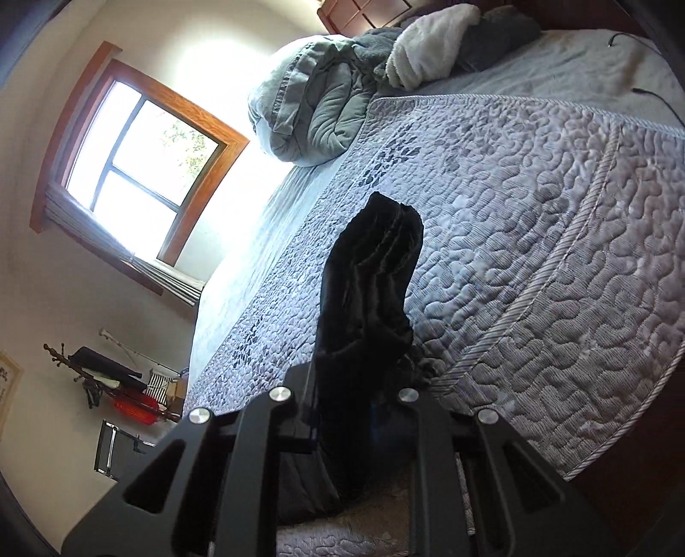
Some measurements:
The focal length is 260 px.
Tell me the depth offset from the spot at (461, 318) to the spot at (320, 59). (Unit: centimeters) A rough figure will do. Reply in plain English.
Behind the spot at (461, 318), at a greater camera distance, sits the spot at (320, 59), by 43 cm.
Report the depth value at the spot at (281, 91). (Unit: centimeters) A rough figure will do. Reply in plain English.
The estimated depth of the spot at (281, 91) from the camera is 71 cm.
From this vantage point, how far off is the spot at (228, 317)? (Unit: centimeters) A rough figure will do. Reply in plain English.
The spot at (228, 317) has a depth from the camera of 102 cm.
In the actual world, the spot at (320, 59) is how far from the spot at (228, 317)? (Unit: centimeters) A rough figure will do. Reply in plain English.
The spot at (320, 59) and the spot at (228, 317) sit about 107 cm from each other.
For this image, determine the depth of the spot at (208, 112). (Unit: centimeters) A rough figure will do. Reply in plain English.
The distance from the camera to the spot at (208, 112) is 154 cm.
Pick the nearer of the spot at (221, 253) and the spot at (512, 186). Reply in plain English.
Comparing the spot at (221, 253) with the spot at (512, 186), the nearer to the camera is the spot at (512, 186).
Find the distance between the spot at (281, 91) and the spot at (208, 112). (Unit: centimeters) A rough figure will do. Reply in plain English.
In the real scene, the spot at (281, 91) and the spot at (208, 112) are separated by 136 cm, point to point.
